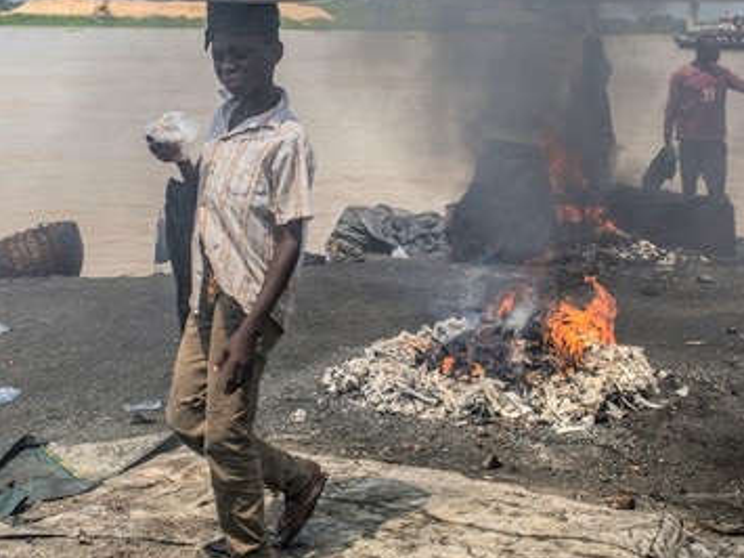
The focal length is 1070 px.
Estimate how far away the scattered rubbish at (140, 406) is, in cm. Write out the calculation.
Endpoints: (123, 407), (162, 405)
Physical size ≈ 22.6 cm
Apparent size = √((162 - 123)² + (407 - 405)²) = 39 px
Depth = focal length × physical size / apparent size = 1070 × 22.6 / 39 = 620.1 cm
